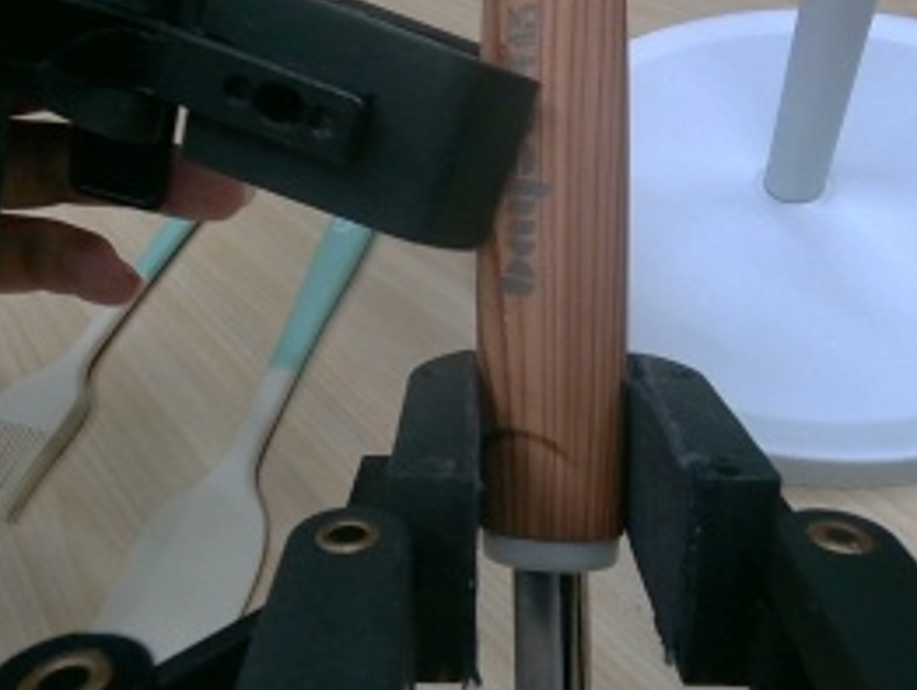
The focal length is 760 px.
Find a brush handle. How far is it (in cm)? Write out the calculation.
Pixel: (551, 271)
Opposite edges: (491, 245), (624, 245)
Span in pixels = 624 - 491 = 133 px
Physical span ≈ 1.6 cm
Distance = focal length · physical span / span in pixels = 760 · 1.6 / 133 = 9.1 cm
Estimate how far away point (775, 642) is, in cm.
7.0
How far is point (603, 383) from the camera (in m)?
0.089
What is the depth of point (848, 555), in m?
0.066
